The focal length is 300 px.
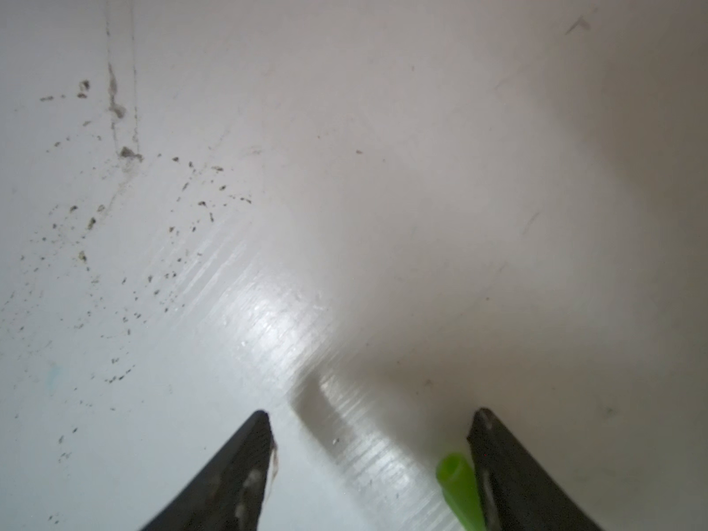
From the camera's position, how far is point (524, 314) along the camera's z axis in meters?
0.09

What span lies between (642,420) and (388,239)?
3.59 inches

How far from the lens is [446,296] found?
0.10 m

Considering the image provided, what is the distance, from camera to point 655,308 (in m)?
0.08

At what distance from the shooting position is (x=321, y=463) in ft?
0.36

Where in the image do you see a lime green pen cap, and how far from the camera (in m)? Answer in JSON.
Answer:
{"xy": [456, 482], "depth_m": 0.094}

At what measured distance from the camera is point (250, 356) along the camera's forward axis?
0.369ft

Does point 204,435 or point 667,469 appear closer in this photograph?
point 667,469

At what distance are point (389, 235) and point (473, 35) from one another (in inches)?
2.46

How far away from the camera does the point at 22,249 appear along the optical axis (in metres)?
0.14

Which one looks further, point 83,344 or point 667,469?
point 83,344

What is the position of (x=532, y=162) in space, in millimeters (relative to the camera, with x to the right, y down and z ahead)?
(54, -29, 87)

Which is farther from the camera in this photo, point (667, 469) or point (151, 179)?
point (151, 179)

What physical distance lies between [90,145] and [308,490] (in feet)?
0.49

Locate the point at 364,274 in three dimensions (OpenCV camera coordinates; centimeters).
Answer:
(0.4, 0.3, 10.0)

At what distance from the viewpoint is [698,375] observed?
0.264 ft

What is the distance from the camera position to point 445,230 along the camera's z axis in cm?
9.3

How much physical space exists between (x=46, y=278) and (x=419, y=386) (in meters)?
0.16
